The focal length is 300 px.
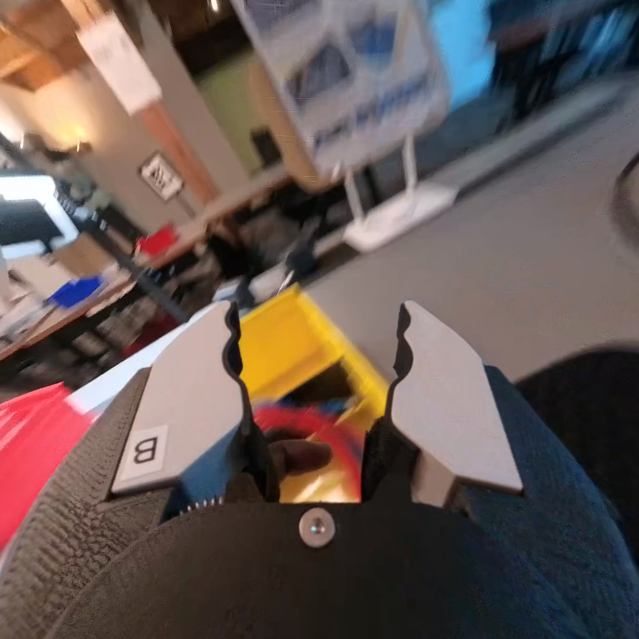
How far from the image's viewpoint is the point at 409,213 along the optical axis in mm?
651

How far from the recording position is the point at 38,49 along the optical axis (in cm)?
429.8

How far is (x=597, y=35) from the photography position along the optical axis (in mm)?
2684

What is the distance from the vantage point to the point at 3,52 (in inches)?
168.16

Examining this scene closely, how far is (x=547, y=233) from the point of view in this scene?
0.414m

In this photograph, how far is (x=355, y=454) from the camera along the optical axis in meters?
0.240

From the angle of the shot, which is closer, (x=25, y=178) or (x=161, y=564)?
(x=161, y=564)

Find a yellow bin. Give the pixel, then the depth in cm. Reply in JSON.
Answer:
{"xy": [311, 337], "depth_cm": 42.2}

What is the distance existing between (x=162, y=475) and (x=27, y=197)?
64.4cm

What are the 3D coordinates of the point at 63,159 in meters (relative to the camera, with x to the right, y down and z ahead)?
(-4.044, -2.533, 4.783)

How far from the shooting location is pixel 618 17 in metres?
2.465

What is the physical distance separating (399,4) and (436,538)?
757mm

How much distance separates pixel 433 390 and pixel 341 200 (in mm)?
2132

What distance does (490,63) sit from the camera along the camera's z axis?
439.1 cm

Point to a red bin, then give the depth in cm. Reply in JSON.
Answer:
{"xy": [16, 440], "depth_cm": 46.7}

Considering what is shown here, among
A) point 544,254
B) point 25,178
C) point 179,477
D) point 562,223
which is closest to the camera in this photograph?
point 179,477

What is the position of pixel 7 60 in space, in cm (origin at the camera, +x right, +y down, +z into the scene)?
(-443.6, -369.9, 432.2)

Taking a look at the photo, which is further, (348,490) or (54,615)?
(348,490)

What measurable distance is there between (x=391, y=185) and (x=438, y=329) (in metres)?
3.336
